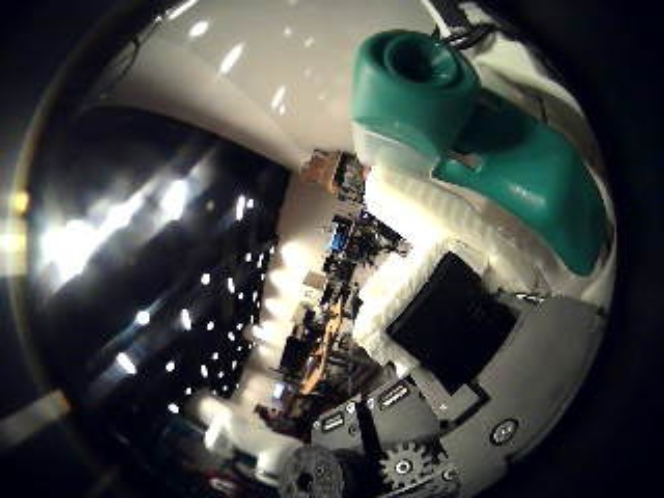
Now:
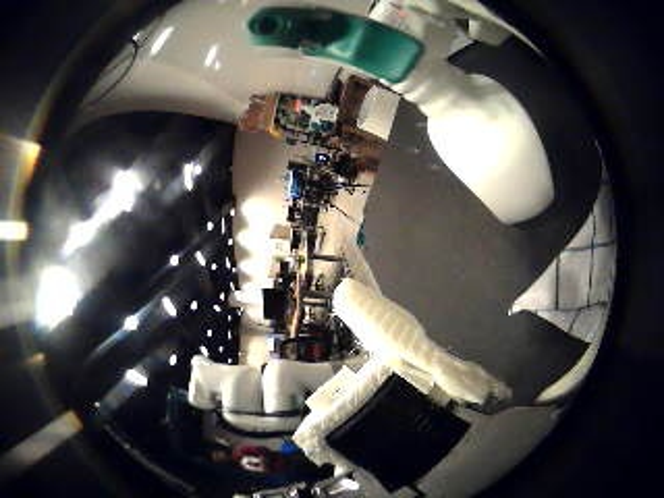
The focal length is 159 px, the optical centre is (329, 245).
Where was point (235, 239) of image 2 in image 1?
[268, 276]
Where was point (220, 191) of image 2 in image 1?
[266, 230]
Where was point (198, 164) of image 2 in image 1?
[251, 199]
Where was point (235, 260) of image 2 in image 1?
[262, 295]
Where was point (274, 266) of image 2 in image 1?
[300, 312]
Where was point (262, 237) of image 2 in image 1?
[295, 282]
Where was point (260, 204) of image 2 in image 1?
[301, 250]
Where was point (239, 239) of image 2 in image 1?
[272, 277]
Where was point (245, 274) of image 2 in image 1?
[268, 312]
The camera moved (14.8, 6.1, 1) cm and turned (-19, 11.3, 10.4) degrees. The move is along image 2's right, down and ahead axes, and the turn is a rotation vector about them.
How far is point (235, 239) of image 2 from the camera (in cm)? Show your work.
Match in image 1: (268, 276)
Lens distortion: too large to triangulate
Depth by eye ≈ 594.5 cm
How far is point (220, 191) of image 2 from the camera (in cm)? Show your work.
Match in image 1: (266, 230)
Lens distortion: too large to triangulate
Depth by eye ≈ 455.4 cm
